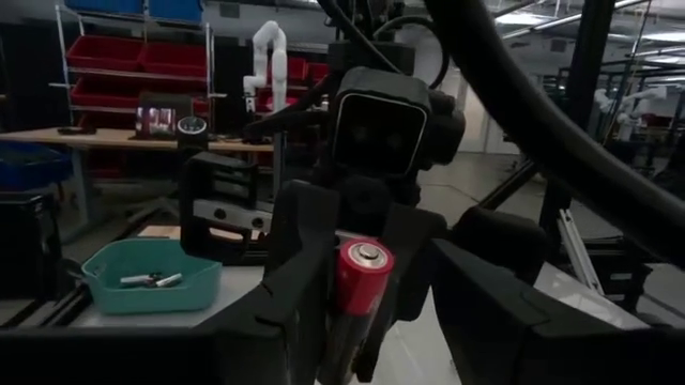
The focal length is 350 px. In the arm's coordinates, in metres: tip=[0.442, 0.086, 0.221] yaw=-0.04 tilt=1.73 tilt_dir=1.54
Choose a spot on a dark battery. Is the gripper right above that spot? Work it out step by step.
Dark battery: pixel (365, 258)
Spot straight below the gripper: (372, 328)
Gap right in the picture ≈ -0.005 m
Gap up in the picture ≈ -0.020 m (as if seen from straight overhead; perspective puts the point's pixel above the landing spot)
Picture right, in the arm's axes = (cos(yaw), sin(yaw)) = (cos(-0.04), sin(-0.04)) = (0.999, -0.040)
Picture up, in the arm's axes = (-sin(yaw), cos(yaw)) = (0.040, 0.999)
Move = gap right × picture right + gap up × picture up = -0.005 × (0.999, -0.040) + (-0.020) × (0.040, 0.999) = (-0.006, -0.020) m
Target = tip + move = (0.442, 0.086) + (-0.006, -0.020) = (0.436, 0.066) m
Distance to move = √((-0.006)² + (-0.020)²) = 0.021 m
Lined up (within 0.02 m)? 0.021 ≥ 0.02, so no
